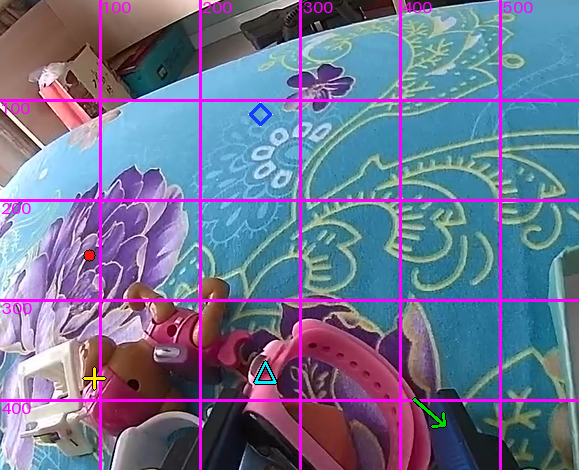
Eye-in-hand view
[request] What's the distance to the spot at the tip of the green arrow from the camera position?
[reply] 90mm.
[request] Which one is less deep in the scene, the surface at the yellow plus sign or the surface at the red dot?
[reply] The surface at the yellow plus sign.
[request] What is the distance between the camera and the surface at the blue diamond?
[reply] 251mm.
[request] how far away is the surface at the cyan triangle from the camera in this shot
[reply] 119mm.
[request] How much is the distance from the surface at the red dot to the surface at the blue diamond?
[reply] 144mm.
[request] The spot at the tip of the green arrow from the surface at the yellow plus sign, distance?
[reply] 128mm.
